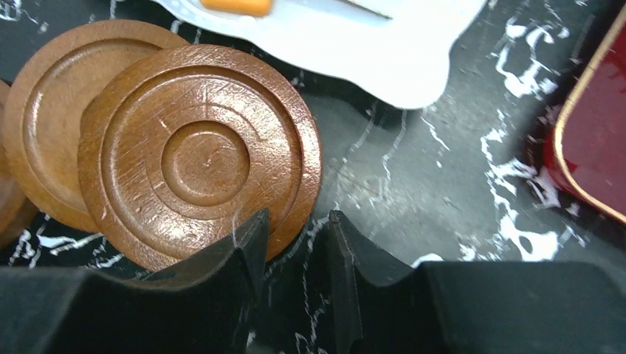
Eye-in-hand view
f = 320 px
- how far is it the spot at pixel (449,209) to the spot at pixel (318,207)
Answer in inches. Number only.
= 2.6
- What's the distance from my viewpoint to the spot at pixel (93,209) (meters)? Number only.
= 0.142
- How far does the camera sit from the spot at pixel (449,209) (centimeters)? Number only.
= 15.9
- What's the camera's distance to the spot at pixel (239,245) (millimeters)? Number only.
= 98
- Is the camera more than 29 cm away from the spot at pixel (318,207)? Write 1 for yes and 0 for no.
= 0
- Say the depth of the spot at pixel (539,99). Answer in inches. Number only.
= 6.4
